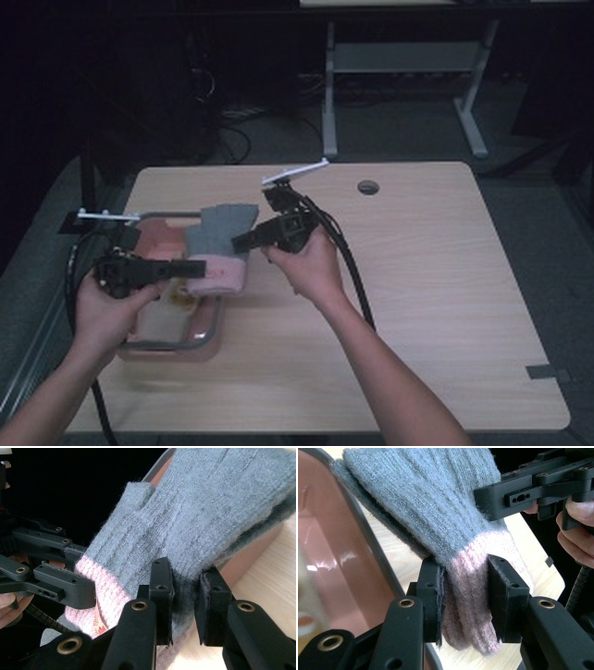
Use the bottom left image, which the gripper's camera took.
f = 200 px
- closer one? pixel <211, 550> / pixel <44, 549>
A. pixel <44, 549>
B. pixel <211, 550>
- B. pixel <211, 550>
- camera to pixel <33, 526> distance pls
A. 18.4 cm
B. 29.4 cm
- A. 18.4 cm
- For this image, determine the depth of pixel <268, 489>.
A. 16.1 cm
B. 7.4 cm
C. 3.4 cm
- B. 7.4 cm
